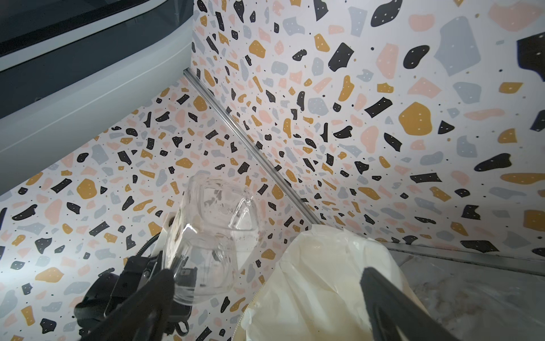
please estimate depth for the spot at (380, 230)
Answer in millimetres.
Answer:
Depth: 639mm.
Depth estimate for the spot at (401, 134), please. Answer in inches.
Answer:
Depth: 15.8in.
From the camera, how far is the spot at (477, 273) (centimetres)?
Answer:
Approximately 40.0cm.
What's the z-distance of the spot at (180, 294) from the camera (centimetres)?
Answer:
Somewhere near 17.0cm.
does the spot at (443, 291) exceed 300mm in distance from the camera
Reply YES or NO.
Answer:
YES
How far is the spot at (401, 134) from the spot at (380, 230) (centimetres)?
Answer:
Straight line: 36.4cm.
